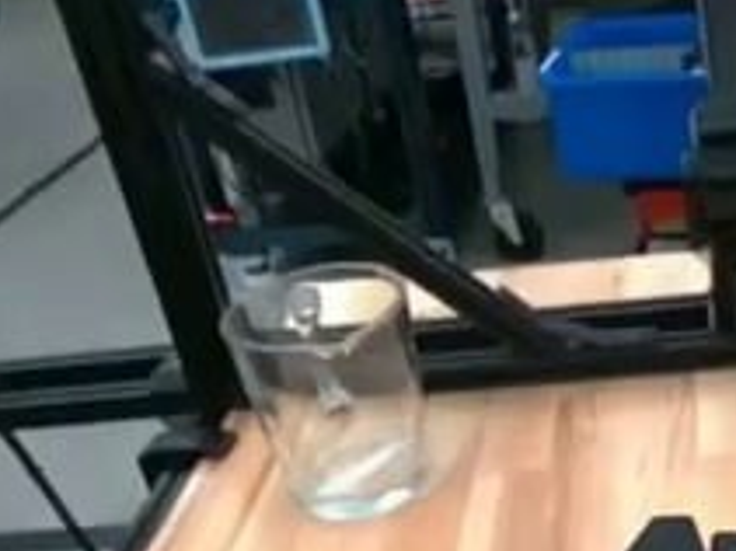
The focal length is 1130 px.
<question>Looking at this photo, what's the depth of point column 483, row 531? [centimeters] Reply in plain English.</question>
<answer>Point column 483, row 531 has a depth from the camera of 61.1 centimeters.</answer>
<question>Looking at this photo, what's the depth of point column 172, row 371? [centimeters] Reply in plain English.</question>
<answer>Point column 172, row 371 has a depth from the camera of 82.6 centimeters.</answer>
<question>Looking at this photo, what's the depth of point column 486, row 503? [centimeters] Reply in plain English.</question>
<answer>Point column 486, row 503 has a depth from the camera of 63.1 centimeters.</answer>
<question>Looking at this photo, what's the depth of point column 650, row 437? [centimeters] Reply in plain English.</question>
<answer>Point column 650, row 437 has a depth from the camera of 65.3 centimeters.</answer>
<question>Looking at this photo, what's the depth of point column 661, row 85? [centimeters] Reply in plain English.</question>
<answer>Point column 661, row 85 has a depth from the camera of 203.5 centimeters.</answer>
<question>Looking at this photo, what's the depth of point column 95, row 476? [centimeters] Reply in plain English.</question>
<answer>Point column 95, row 476 has a depth from the camera of 234.0 centimeters.</answer>
